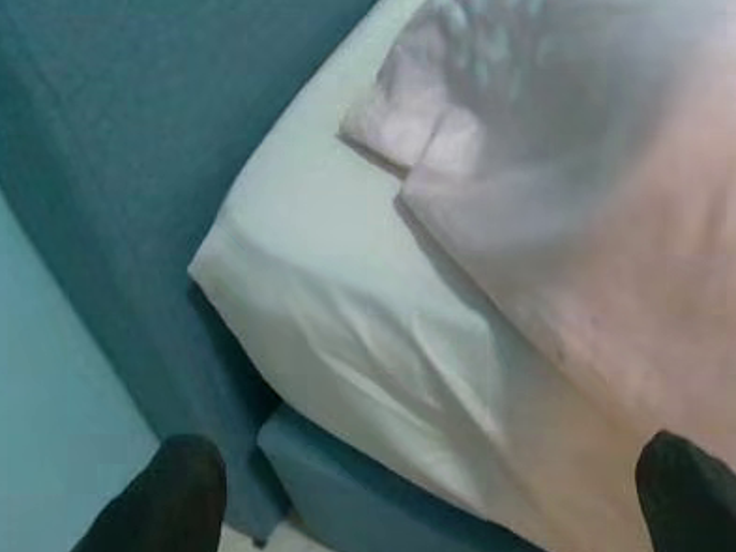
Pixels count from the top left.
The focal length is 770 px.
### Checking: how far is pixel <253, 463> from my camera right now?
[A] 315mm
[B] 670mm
[B] 670mm

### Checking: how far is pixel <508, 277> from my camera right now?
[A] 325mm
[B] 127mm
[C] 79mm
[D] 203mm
[A] 325mm

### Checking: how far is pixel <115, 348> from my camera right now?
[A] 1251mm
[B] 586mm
[B] 586mm

